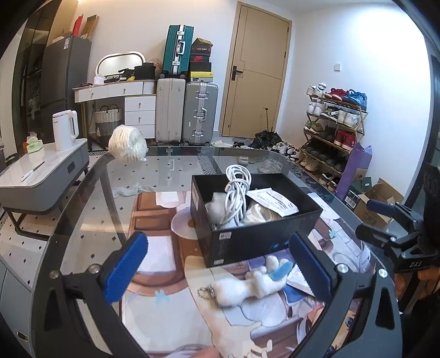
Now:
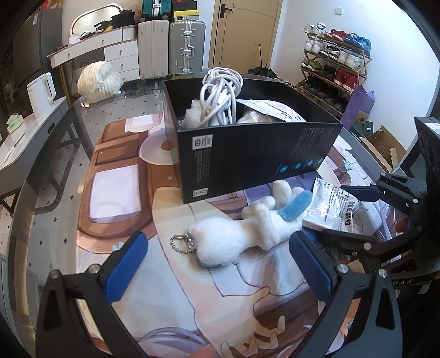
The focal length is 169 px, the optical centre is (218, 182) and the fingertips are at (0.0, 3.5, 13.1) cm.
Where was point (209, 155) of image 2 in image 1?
[228, 242]
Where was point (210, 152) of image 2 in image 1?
[228, 241]
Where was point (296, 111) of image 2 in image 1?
[290, 200]
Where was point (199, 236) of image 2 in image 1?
[218, 289]
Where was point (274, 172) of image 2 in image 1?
[268, 248]
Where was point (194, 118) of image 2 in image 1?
[217, 212]
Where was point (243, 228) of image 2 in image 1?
[246, 285]
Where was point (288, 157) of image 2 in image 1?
[279, 237]
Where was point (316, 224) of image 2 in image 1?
[298, 282]
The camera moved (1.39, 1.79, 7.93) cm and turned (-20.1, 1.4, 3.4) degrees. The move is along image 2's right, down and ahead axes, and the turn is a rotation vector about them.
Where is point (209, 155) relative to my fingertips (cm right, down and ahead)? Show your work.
In image 1: (228, 242)
Lens distortion: too large to triangulate
Depth ≈ 11.3 cm
Right of the camera = (x − centre x) × depth / focal length = (209 − 218) × 11.3 / 169 = -0.6 cm
Down from the camera = (y − centre y) × depth / focal length = (155 − 182) × 11.3 / 169 = -1.8 cm
Offset = (right, down, depth) − fingertips = (-0.6, -1.8, 11.3) − (0.0, 3.5, 13.1) = (-0.6, -5.3, -1.8) cm
Would closing now pinch that exact spot? no
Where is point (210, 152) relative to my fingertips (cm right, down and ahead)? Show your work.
In image 1: (228, 241)
Lens distortion: too large to triangulate
Depth ≈ 11.1 cm
Right of the camera = (x − centre x) × depth / focal length = (210 − 218) × 11.1 / 169 = -0.5 cm
Down from the camera = (y − centre y) × depth / focal length = (152 − 182) × 11.1 / 169 = -2.0 cm
Offset = (right, down, depth) − fingertips = (-0.5, -2.0, 11.1) − (0.0, 3.5, 13.1) = (-0.5, -5.5, -2.0) cm
Would closing now pinch that exact spot? no
